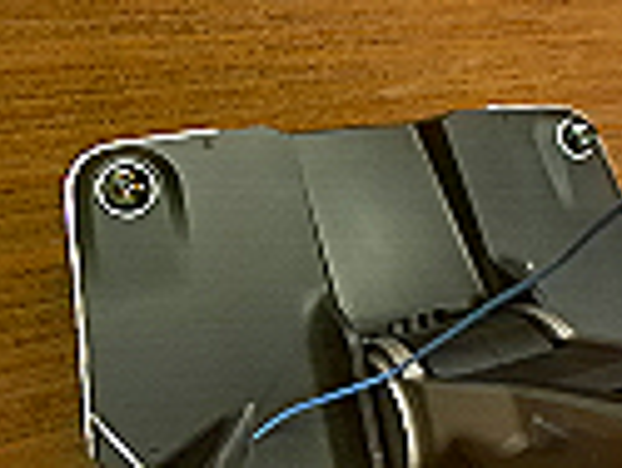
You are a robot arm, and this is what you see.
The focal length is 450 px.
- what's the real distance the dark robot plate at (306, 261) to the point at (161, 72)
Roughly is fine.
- The point at (161, 72) lies at a distance from the dark robot plate at (306, 261) of about 19 in.
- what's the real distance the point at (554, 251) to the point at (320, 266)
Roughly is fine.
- The point at (320, 266) lies at a distance from the point at (554, 251) of about 12 in.
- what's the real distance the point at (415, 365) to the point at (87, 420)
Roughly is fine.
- The point at (87, 420) lies at a distance from the point at (415, 365) of about 11 in.
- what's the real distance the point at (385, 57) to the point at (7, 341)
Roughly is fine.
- The point at (7, 341) lies at a distance from the point at (385, 57) of about 31 in.
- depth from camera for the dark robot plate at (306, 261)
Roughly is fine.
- From the viewpoint of this photo, the dark robot plate at (306, 261) is 18 in away.
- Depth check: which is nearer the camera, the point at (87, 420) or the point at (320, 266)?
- Comparing the point at (87, 420) and the point at (320, 266), the smaller distance from the camera belongs to the point at (87, 420).
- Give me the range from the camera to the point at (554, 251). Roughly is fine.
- The range from the camera to the point at (554, 251) is 21 in.
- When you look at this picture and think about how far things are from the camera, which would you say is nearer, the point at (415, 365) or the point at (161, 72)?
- Of the point at (161, 72) and the point at (415, 365), the one nearer the lens is the point at (415, 365).
